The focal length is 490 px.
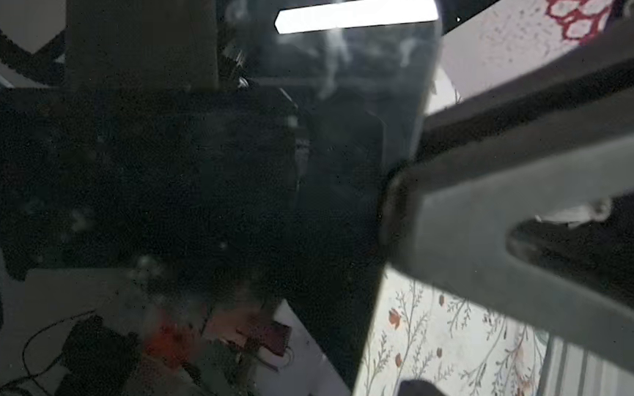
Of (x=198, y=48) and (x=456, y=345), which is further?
(x=456, y=345)

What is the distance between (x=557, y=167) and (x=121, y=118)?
0.199 ft

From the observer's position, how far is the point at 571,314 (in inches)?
3.68

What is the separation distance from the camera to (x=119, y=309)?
2.89 inches

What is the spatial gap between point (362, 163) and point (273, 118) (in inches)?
0.63

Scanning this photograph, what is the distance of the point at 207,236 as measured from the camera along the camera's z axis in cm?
7.3

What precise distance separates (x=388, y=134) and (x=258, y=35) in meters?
0.025

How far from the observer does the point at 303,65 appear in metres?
0.066

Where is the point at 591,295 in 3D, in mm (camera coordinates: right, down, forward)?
(39, 13, 92)

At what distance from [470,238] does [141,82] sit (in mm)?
54

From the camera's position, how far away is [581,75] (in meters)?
0.092

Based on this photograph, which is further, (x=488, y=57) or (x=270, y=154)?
(x=488, y=57)

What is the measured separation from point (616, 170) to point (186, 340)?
2.59 inches

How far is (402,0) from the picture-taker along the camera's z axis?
66mm

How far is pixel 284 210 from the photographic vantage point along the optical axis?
76 millimetres

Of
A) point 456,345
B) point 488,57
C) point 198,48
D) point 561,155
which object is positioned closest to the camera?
point 198,48

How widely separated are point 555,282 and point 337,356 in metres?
0.035

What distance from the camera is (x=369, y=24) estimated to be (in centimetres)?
6.6

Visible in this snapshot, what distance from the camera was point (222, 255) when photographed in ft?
0.248

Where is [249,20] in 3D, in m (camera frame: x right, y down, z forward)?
(-0.008, -0.021, 0.060)

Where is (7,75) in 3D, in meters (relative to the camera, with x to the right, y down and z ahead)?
(-0.036, -0.013, 0.050)

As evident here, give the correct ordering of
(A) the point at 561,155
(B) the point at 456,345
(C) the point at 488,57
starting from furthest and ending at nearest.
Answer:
(C) the point at 488,57
(B) the point at 456,345
(A) the point at 561,155

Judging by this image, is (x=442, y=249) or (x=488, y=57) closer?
(x=442, y=249)
